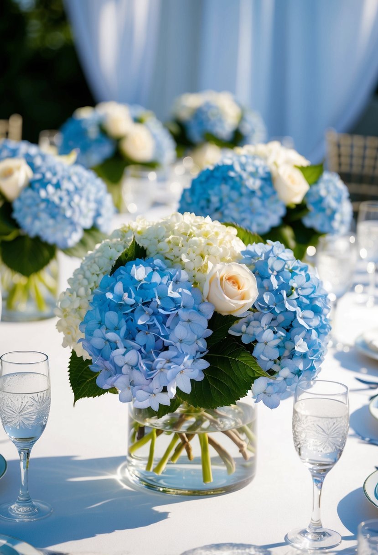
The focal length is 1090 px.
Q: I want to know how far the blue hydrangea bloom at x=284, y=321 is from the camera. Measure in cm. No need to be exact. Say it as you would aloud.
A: One hundred nineteen centimetres.
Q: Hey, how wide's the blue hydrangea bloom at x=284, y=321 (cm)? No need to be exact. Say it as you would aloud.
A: Eleven centimetres.
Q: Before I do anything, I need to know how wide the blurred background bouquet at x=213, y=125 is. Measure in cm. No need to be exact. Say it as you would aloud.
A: Twenty-nine centimetres.
